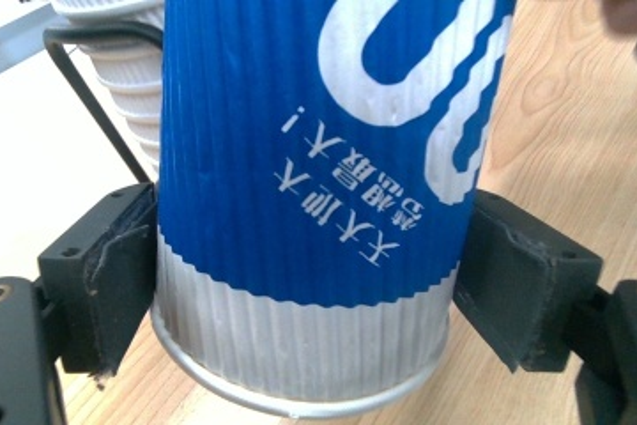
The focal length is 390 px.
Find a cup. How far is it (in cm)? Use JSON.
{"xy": [299, 133], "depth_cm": 6.2}
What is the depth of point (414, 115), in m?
0.062
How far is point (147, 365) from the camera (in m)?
0.185
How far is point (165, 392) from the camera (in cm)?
17.5
